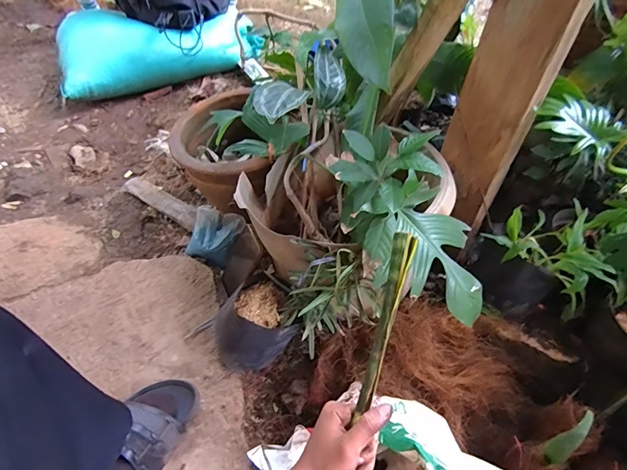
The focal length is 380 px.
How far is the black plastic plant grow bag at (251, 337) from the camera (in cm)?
68.8
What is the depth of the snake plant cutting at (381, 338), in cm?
41.1
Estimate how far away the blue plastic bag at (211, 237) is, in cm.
88.7
